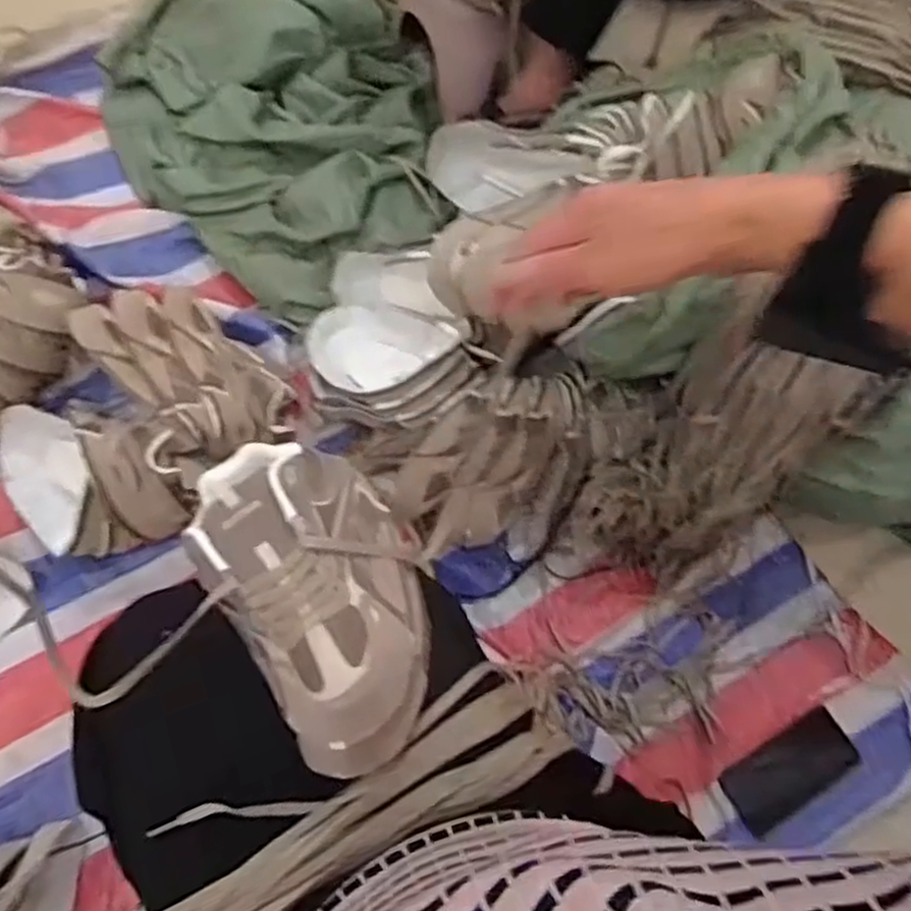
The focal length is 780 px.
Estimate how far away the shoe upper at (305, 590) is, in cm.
56.9
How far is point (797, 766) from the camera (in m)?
0.893
